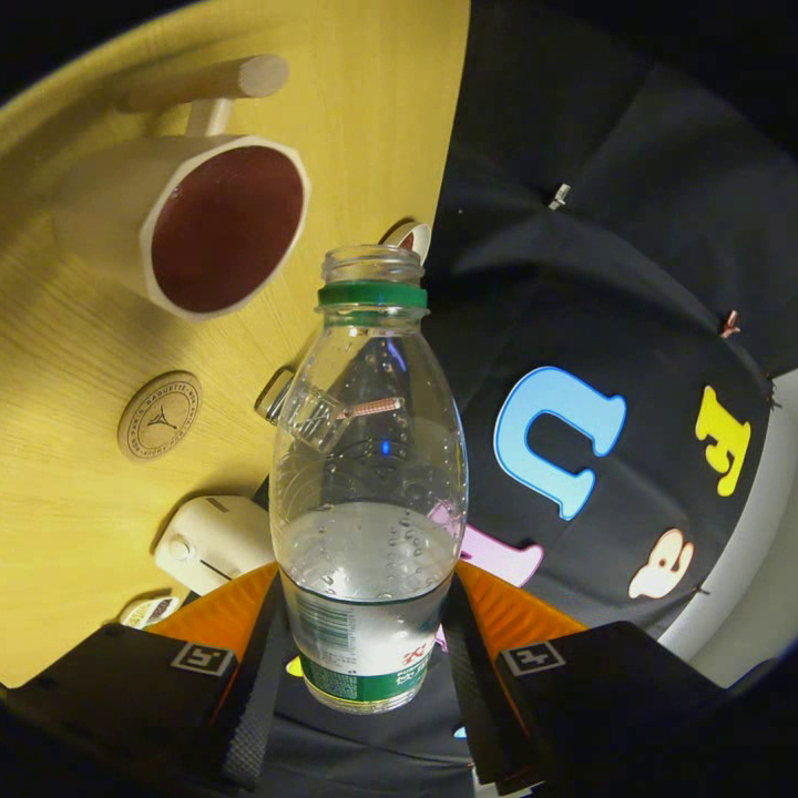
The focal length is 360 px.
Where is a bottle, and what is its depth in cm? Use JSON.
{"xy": [368, 483], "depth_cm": 8.9}
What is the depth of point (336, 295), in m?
0.091
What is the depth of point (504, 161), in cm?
69.9
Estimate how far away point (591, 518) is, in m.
0.690
